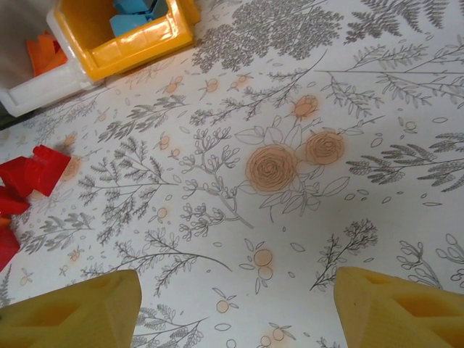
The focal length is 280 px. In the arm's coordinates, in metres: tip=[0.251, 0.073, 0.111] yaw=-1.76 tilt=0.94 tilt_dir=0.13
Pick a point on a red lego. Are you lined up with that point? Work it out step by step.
Red lego: pixel (46, 167)
Spot straight below the gripper: (297, 291)
Offset right in the picture: about -0.238 m
Offset up in the picture: about 0.122 m
Picture right, in the arm's axes = (cos(yaw), sin(yaw)) = (cos(-1.76), sin(-1.76)) = (-0.188, -0.982)
Picture up, in the arm's axes = (-sin(yaw), cos(yaw)) = (0.982, -0.188)
Move = offset right * picture right + offset up * picture up = -0.238 * (-0.188, -0.982) + 0.122 * (0.982, -0.188) = (0.165, 0.211) m
Goal = tip + move = (0.251, 0.073) + (0.165, 0.211) = (0.416, 0.284) m
Length of the move = sqrt(0.165^2 + 0.211^2) = 0.268 m
Lined up (within 0.02 m)? 0.268 >= 0.02, so no
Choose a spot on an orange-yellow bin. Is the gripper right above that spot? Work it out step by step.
Orange-yellow bin: pixel (105, 56)
Spot straight below the gripper: (297, 291)
Offset right in the picture: about -0.156 m
Offset up in the picture: about 0.218 m
Picture right, in the arm's axes = (cos(yaw), sin(yaw)) = (cos(-1.76), sin(-1.76)) = (-0.188, -0.982)
Picture up, in the arm's axes = (-sin(yaw), cos(yaw)) = (0.982, -0.188)
Move = offset right * picture right + offset up * picture up = -0.156 * (-0.188, -0.982) + 0.218 * (0.982, -0.188) = (0.243, 0.112) m
Goal = tip + move = (0.251, 0.073) + (0.243, 0.112) = (0.494, 0.185) m
Length of the move = sqrt(0.243^2 + 0.112^2) = 0.268 m
Lined up (within 0.02 m)? 0.268 >= 0.02, so no
